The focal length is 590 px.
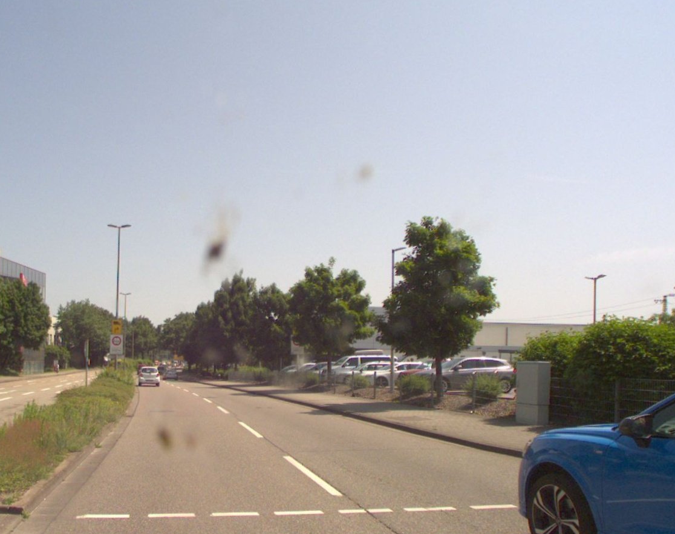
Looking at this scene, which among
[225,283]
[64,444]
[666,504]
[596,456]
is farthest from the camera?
[225,283]

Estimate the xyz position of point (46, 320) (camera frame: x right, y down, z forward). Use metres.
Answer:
(-36.96, 6.05, 68.84)

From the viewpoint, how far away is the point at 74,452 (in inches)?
347

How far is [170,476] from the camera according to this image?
7.56 metres

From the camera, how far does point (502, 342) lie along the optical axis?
7646 centimetres

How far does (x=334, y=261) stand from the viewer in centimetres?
3435

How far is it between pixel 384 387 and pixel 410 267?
933 centimetres

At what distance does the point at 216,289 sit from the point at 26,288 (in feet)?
79.9

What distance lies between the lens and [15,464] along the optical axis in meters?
6.10

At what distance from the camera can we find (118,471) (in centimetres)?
779

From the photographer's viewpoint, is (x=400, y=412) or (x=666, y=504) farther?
(x=400, y=412)

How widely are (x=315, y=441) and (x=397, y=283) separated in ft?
34.0

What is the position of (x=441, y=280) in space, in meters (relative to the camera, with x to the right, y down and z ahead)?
(3.20, 0.52, 21.31)

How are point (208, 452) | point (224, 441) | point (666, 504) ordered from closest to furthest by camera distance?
point (666, 504) → point (208, 452) → point (224, 441)

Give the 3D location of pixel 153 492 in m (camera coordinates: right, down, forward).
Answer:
(-2.17, 2.64, 6.50)

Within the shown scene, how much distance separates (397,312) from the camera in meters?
21.9

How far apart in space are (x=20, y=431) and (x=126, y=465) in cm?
289

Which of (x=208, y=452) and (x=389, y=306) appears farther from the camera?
(x=389, y=306)

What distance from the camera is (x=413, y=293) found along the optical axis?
20633 millimetres

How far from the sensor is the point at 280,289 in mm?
46476

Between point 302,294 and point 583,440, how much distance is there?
2946 centimetres

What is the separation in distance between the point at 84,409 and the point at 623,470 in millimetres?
11803

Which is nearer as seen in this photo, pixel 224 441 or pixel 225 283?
pixel 224 441
